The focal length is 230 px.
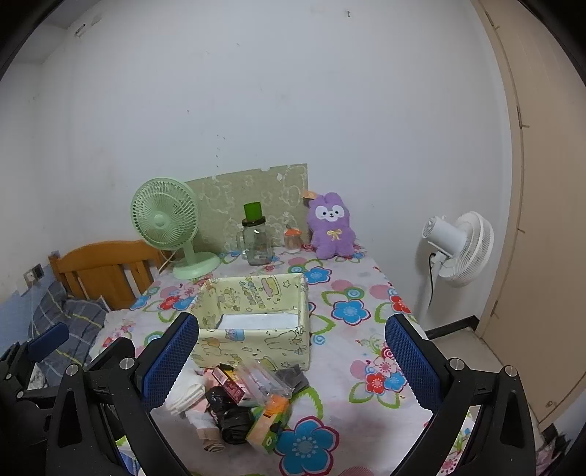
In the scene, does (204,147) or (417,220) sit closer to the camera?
(204,147)

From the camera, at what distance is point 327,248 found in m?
0.66

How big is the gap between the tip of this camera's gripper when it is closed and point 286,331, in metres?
0.17

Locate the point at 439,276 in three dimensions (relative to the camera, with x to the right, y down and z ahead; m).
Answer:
(0.555, 0.096, 0.714)

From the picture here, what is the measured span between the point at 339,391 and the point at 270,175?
0.65 meters

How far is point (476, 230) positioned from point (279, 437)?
787 millimetres

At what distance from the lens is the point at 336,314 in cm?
44.2

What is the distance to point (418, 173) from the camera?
28.49 inches

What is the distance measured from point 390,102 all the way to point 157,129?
839 mm

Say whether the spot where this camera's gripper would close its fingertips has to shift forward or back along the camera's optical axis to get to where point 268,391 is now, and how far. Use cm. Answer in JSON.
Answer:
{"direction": "forward", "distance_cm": 9.7}

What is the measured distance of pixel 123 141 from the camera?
2.026 feet

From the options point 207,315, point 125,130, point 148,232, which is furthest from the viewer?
point 125,130

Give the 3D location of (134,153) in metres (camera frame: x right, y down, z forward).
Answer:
(-0.594, -0.368, 0.646)

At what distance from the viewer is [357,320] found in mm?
414

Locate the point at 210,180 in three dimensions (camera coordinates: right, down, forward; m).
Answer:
(-0.279, -0.242, 0.717)

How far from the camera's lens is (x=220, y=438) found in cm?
19.8

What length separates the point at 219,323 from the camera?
1.417 ft

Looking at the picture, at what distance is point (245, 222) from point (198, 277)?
0.22 metres

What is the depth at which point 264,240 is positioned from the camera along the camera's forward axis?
0.67m

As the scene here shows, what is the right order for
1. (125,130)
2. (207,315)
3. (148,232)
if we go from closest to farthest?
1. (207,315)
2. (148,232)
3. (125,130)

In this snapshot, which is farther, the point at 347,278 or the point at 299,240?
the point at 299,240

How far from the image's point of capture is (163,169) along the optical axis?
0.68m

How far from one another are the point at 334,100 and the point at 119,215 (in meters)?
0.94

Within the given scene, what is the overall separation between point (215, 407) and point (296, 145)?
0.72 metres

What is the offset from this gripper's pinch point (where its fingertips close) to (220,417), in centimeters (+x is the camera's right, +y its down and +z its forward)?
(-9.4, 18.0, 9.4)

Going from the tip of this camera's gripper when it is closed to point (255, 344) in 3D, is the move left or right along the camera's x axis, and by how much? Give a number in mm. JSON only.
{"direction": "left", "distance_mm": 52}

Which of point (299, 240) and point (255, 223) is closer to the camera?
point (255, 223)
